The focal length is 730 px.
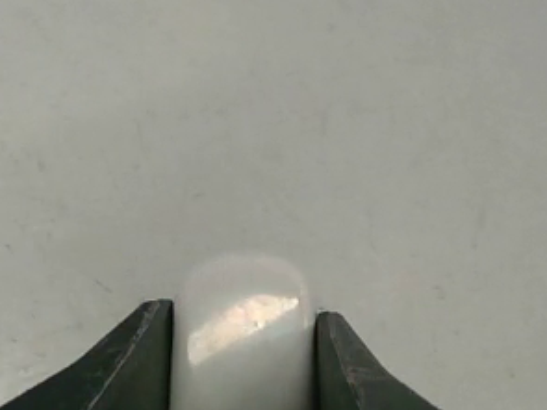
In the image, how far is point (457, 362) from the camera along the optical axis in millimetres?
356

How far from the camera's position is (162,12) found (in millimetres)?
384

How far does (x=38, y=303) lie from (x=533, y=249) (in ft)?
0.836

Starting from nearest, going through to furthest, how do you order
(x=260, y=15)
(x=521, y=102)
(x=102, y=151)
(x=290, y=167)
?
(x=102, y=151)
(x=290, y=167)
(x=260, y=15)
(x=521, y=102)

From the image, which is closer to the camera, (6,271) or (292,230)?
(6,271)

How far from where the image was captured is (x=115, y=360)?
109mm

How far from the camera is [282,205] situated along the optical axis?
0.362 meters

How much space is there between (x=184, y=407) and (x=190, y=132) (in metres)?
0.248

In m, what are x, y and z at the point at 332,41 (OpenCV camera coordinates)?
(0.032, -0.089, 0.406)

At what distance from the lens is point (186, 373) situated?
0.129 metres

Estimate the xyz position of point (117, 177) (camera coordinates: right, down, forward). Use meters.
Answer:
(-0.073, -0.013, 0.344)

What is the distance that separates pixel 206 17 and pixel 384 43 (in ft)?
0.333

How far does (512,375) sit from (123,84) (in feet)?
0.794

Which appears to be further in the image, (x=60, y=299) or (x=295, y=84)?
(x=295, y=84)

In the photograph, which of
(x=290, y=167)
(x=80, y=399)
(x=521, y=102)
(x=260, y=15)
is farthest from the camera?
(x=521, y=102)

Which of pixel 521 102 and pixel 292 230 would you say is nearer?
pixel 292 230

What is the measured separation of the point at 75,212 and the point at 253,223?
84 mm

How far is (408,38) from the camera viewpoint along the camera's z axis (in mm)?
422

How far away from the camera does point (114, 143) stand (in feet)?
1.149

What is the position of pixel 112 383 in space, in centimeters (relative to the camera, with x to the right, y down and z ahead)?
(-2.2, 2.5, 10.0)

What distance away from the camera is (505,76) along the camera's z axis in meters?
0.431

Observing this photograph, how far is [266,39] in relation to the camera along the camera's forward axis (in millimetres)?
395

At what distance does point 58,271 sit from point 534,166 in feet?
0.868
